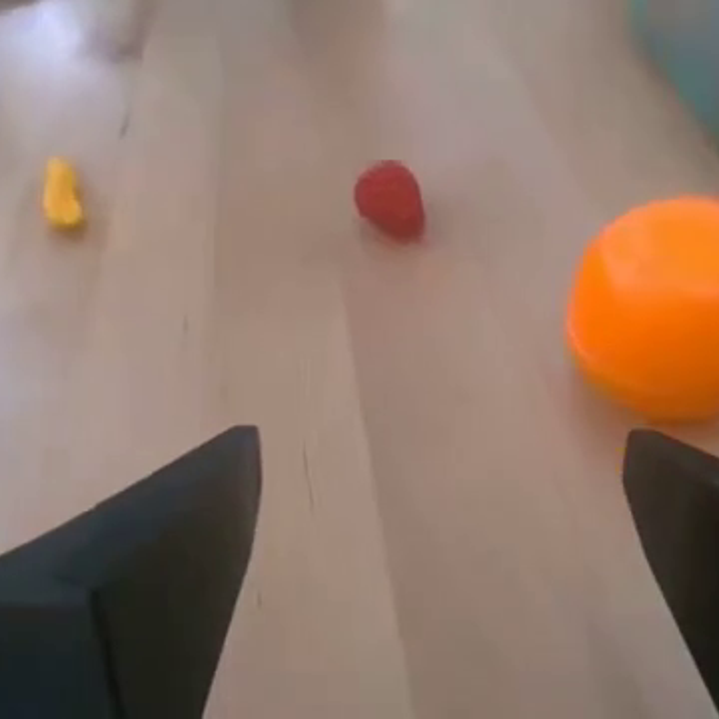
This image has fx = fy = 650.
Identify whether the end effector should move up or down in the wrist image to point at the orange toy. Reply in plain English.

Going by the hand-eye camera, the hand must shift toward the orange toy up.

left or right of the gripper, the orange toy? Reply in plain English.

To center on the orange toy, the arm must translate right.

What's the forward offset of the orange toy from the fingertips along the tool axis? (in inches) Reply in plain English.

Counting only the direction the gripper points, the orange toy is ahead of the jaw tips by 1.9in.

